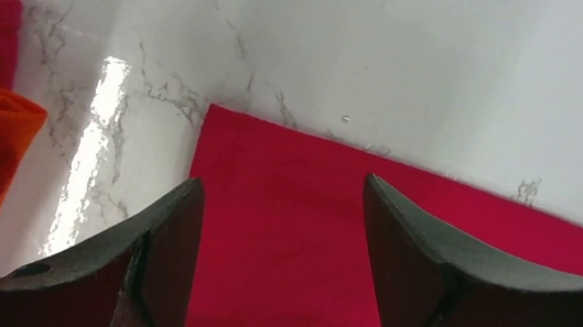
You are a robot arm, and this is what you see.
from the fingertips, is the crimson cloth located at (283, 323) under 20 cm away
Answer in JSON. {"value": true}
